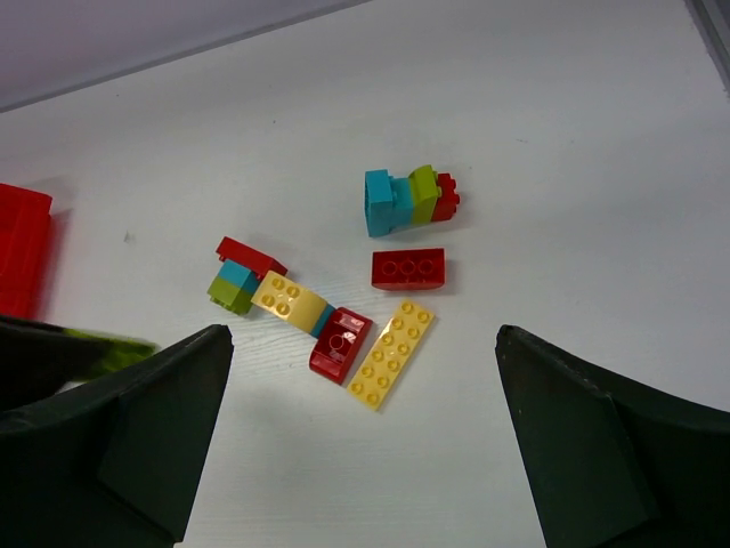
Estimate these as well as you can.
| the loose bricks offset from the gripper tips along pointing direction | 4.5 inches |
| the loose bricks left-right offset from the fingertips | 1.0 inches right |
